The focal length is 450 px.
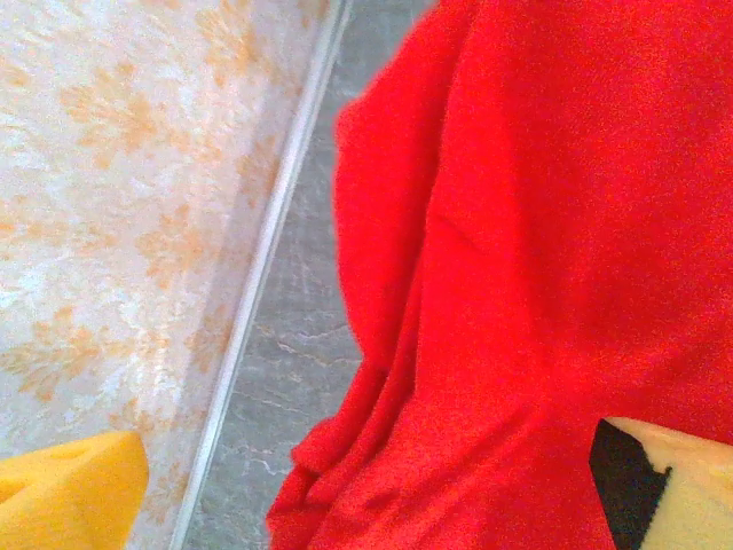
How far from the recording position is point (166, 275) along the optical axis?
0.309 metres

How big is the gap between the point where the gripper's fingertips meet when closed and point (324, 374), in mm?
194

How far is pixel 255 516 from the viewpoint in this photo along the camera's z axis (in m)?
0.304

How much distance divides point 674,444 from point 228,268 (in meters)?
0.324

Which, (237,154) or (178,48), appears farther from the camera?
(237,154)

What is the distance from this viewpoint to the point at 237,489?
313mm

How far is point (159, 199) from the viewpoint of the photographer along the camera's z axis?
0.936ft

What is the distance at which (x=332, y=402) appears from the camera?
0.280 meters

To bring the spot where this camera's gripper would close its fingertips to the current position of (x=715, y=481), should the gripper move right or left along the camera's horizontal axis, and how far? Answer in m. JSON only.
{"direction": "right", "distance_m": 0.050}

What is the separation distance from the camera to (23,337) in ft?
0.791

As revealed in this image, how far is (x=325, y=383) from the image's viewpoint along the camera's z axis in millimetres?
283

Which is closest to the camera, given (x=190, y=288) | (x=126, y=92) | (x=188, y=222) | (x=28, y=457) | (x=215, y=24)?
(x=28, y=457)

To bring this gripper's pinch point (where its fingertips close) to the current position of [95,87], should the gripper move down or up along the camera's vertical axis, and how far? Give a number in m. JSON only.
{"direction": "up", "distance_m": 0.132}

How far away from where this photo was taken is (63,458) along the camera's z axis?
7.8cm

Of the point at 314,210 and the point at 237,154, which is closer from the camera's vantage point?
the point at 314,210

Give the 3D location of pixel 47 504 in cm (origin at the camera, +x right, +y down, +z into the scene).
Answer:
(-4.7, 3.4, 6.6)

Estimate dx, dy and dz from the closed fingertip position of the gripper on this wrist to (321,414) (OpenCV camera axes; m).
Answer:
(-0.026, 0.052, 0.190)

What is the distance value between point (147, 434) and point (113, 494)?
0.294 m

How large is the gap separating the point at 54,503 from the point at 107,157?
22.7cm

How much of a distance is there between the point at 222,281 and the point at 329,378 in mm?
130

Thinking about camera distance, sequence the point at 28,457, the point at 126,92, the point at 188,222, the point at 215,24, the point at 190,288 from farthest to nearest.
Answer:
1. the point at 190,288
2. the point at 188,222
3. the point at 215,24
4. the point at 126,92
5. the point at 28,457

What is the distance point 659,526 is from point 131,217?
28.4 cm

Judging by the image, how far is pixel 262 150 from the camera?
34.6cm

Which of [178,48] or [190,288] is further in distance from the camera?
[190,288]

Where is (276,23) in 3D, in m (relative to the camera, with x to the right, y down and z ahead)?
(-0.060, -0.179, 0.316)

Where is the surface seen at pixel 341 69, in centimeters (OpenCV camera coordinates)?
(-1.2, -13.2, 28.7)

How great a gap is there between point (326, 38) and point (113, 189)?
17.8cm
